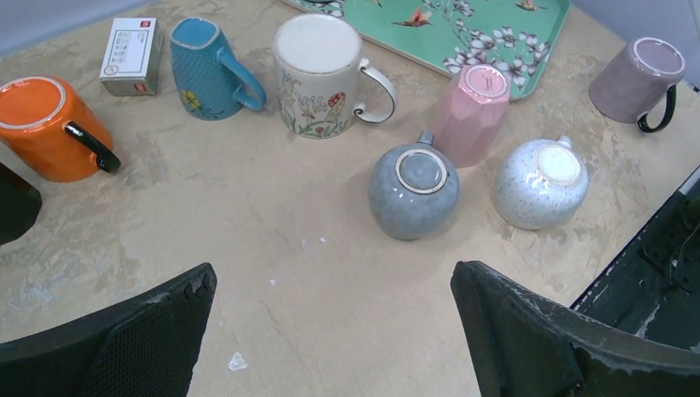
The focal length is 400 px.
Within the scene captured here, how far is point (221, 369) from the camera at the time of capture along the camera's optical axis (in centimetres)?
38.4

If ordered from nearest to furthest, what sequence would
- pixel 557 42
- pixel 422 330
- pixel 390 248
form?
pixel 422 330
pixel 390 248
pixel 557 42

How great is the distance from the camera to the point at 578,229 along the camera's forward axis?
48.3 cm

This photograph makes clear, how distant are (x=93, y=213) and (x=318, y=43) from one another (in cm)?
31.0

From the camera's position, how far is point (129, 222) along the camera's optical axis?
0.448 metres

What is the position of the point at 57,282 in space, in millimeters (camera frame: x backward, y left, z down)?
(-412, 295, 85)

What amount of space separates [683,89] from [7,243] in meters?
0.934

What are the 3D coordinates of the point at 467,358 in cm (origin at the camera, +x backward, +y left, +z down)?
(-40.2, -11.9, 16.3)

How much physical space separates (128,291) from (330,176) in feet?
0.811

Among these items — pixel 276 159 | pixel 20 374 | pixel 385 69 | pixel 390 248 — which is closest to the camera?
pixel 20 374

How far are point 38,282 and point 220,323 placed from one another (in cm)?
18.9

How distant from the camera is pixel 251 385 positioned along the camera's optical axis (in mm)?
379

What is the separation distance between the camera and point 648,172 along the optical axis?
53.3 cm

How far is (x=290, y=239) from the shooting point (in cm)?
45.1

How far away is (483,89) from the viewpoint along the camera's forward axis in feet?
1.414

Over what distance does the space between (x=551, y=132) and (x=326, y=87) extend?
1.080 feet

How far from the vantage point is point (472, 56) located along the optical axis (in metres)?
0.607

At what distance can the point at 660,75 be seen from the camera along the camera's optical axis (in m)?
0.501

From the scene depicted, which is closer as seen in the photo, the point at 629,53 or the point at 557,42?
the point at 629,53

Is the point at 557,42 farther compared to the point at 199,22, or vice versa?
the point at 557,42

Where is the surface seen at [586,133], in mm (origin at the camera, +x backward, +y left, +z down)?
(-557, -335, -92)

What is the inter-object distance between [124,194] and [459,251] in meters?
0.388
